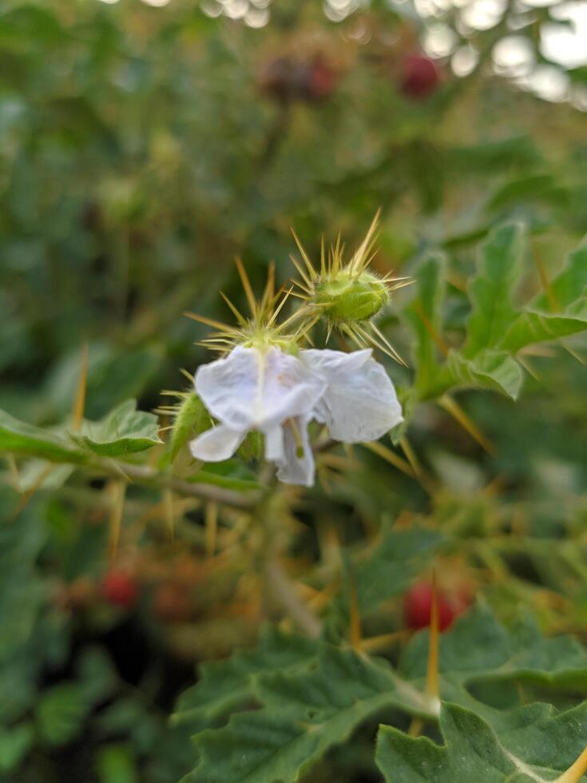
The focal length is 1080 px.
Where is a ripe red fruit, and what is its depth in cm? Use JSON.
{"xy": [425, 606], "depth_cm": 24.9}
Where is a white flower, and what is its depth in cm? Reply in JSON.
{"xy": [293, 403], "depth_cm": 14.8}
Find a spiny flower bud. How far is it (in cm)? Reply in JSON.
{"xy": [347, 292], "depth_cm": 15.9}
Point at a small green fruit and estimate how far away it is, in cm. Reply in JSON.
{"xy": [188, 423], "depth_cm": 15.7}
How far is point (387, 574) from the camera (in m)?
0.20
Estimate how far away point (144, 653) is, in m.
0.29
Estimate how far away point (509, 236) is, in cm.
19.4
